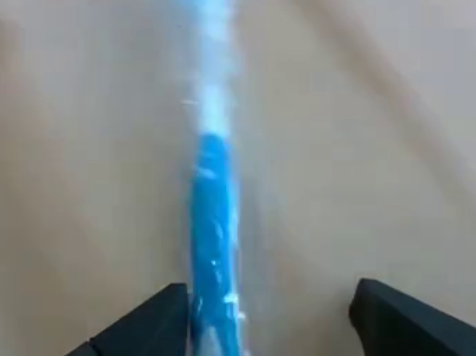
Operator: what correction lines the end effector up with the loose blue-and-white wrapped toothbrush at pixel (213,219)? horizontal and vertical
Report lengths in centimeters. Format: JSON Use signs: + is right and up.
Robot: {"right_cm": -1.7, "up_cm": 2.3}
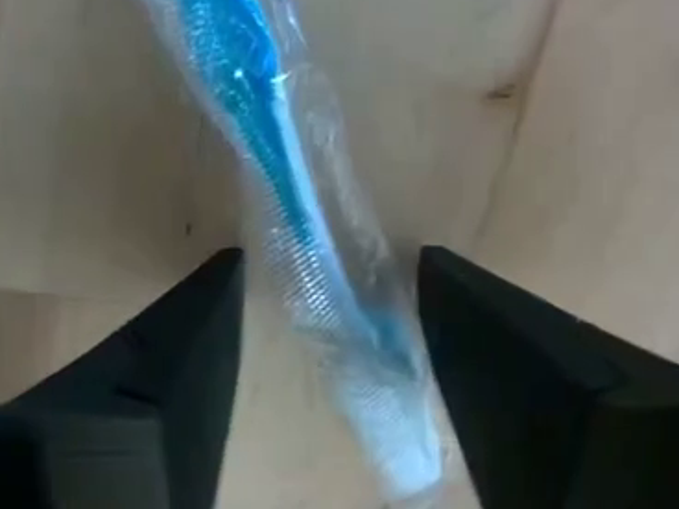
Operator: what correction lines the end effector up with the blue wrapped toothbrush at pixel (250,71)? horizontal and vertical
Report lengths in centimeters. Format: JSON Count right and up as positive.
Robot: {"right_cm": -1.5, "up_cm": 3.9}
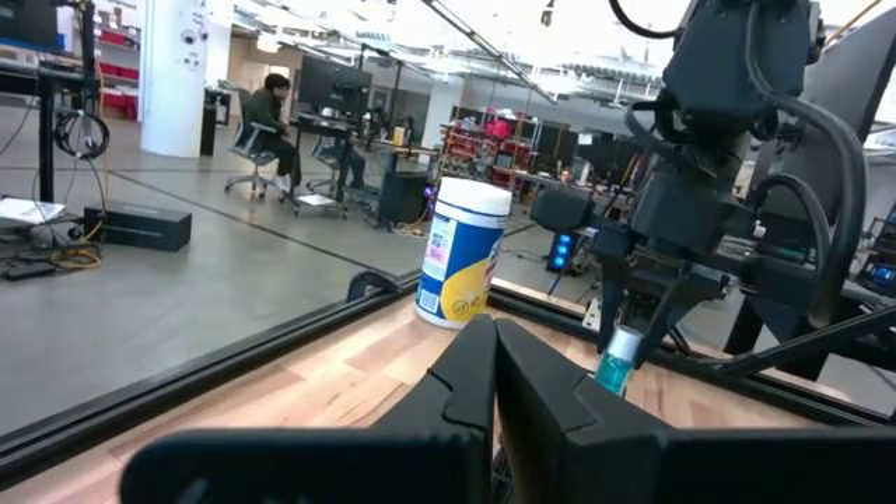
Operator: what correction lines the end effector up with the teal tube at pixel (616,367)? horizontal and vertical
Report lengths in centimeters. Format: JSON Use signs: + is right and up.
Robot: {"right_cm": 10.3, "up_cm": -12.3}
